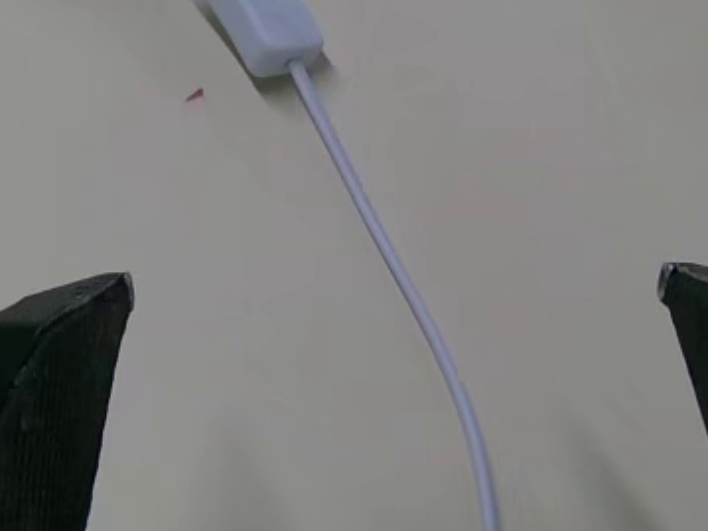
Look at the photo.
Tell me how far into the scene point 576,147 sits, measured from the camera.
Answer:
About 24cm
Please compute the straight-line distance between point 452,376 and point 557,456.
Answer:
About 3cm
What is the true 3D distance from point 421,458 to point 60,433?
Answer:
About 11cm
Length of the straight line joining point 576,147 and point 373,160?
Answer:
About 6cm
Which is farther from the spot the photo was taken from, point 316,180 or point 421,458?
Answer:
Point 316,180
